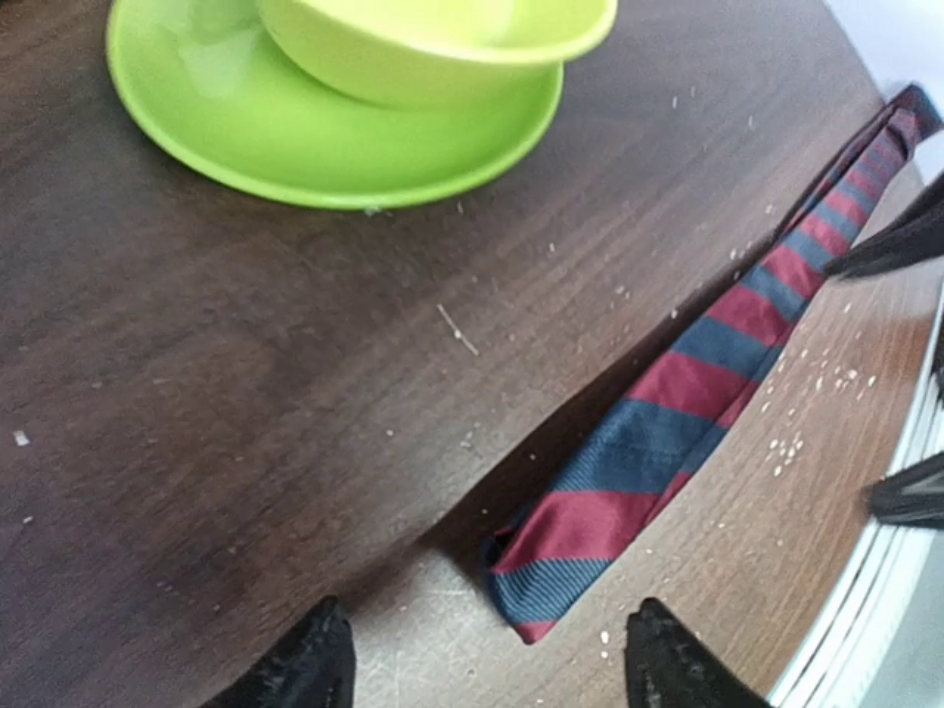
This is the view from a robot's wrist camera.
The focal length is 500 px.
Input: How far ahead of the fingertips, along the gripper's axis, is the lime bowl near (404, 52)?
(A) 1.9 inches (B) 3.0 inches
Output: A
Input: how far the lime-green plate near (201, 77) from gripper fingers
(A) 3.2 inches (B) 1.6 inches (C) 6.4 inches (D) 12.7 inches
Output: C
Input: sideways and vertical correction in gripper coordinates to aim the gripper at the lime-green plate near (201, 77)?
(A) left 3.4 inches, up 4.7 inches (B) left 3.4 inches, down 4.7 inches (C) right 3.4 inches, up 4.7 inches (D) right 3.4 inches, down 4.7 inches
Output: A
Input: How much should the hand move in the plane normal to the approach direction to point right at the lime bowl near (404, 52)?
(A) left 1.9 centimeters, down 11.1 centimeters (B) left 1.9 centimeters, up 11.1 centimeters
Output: B
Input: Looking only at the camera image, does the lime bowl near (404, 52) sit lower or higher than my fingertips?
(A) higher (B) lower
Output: A
